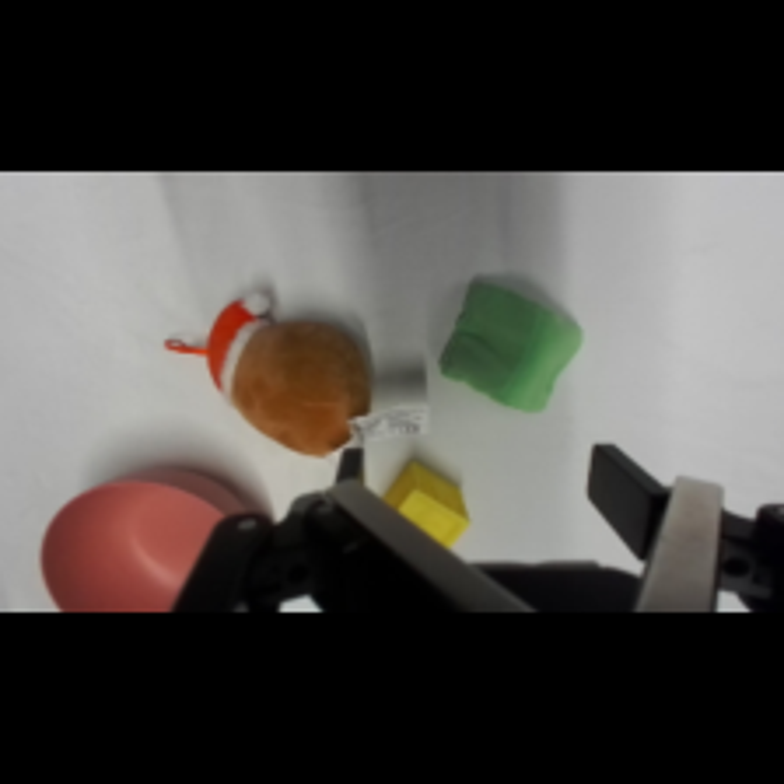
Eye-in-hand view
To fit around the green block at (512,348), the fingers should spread 7.9 cm.
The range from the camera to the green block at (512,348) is 30.1 cm.
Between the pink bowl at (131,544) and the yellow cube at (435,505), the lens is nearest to the yellow cube.
